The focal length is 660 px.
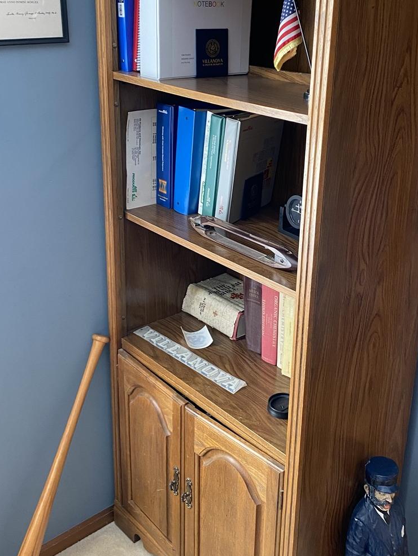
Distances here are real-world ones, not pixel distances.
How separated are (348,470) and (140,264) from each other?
0.78 meters

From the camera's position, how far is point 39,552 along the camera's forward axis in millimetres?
2009

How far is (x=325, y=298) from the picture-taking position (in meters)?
1.30

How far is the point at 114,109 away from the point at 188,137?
0.20 metres

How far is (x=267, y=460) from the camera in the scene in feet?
4.88

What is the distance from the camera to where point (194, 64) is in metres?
1.57

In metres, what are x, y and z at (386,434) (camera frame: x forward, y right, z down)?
(1.65, 0.44, 0.39)

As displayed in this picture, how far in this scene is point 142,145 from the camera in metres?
1.74

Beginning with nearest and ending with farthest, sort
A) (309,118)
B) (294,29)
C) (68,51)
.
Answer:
(309,118)
(294,29)
(68,51)

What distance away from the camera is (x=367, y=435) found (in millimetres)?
1584

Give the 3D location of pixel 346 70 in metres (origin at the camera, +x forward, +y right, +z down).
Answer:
(1.12, 0.24, -0.36)

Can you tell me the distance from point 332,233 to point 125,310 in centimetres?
83

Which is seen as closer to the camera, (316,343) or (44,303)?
(316,343)

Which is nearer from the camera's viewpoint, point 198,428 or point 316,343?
point 316,343

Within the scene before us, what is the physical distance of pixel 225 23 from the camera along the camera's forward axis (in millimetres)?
1597

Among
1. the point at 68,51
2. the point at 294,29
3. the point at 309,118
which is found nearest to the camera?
the point at 309,118

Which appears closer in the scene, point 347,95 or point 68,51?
point 347,95

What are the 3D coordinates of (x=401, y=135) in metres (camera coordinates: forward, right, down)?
(1.29, 0.39, -0.29)

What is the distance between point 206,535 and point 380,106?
1.17 m

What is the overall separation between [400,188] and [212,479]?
842 millimetres

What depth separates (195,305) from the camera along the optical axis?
77.4 inches

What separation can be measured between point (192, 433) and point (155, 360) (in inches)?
8.7

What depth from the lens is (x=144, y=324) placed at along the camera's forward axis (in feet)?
6.45
